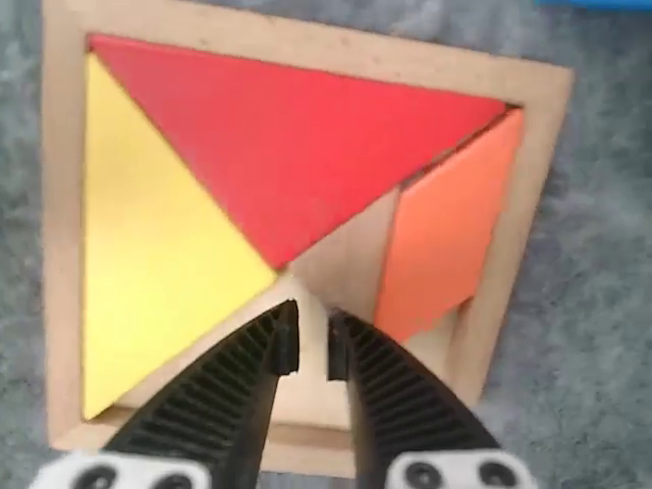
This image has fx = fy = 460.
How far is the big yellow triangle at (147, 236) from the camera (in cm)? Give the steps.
Physical size ≈ 4.4 cm
Edge pixels: (84, 236), (242, 237)
Size in pixels = √((242 - 84)² + (237 - 236)²) = 158 px
Distance from the camera = focal length · physical size / size in pixels = 460 · 4.4 / 158 = 12.8 cm
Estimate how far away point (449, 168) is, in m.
0.121
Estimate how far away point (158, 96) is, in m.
0.116
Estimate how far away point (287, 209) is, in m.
0.125
